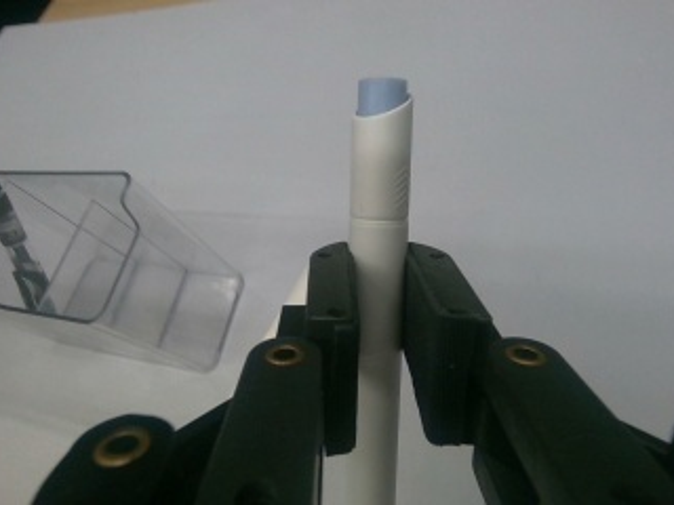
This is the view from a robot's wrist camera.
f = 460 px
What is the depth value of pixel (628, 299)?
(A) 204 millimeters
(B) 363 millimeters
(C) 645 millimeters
(A)
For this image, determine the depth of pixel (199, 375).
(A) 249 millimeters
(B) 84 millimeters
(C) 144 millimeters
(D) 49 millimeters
(A)
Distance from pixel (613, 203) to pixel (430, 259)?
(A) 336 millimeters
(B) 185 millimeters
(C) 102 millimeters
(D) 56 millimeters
(B)
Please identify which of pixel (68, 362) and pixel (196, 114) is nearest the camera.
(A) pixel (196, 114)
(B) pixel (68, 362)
(B)
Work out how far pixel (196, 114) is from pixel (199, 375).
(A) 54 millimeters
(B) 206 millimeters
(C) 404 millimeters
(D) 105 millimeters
(B)
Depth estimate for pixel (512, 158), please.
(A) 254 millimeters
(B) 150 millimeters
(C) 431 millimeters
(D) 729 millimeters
(A)
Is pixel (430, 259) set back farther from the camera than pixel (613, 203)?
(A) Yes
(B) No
(B)
